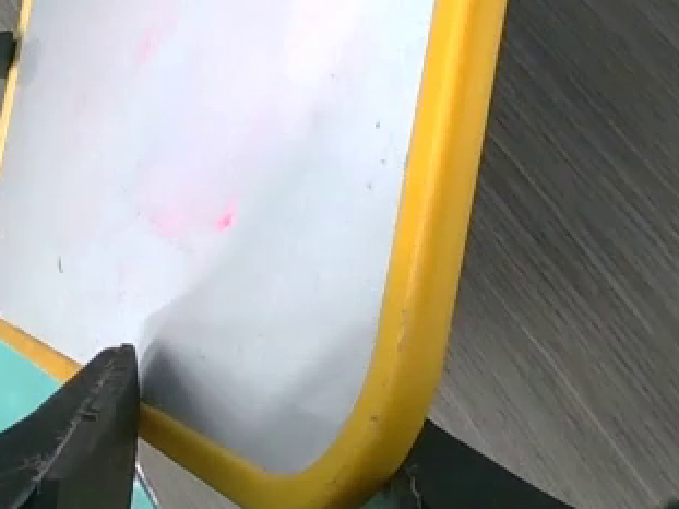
Estimate how far from the lens the spot at pixel x=560, y=3 is.
A. 12 inches B. 3 inches C. 6 inches
Answer:
A
Camera distance of the spot at pixel x=573, y=158?
A. 5 inches B. 8 inches C. 12 inches D. 3 inches
Answer:
C
So which is further, the spot at pixel x=289, y=444 or the spot at pixel x=612, y=70?
A. the spot at pixel x=612, y=70 B. the spot at pixel x=289, y=444
Answer:
A
What depth would a depth sensor at the camera report for the spot at pixel x=429, y=289?
A. 17 inches B. 4 inches C. 8 inches D. 2 inches
Answer:
B
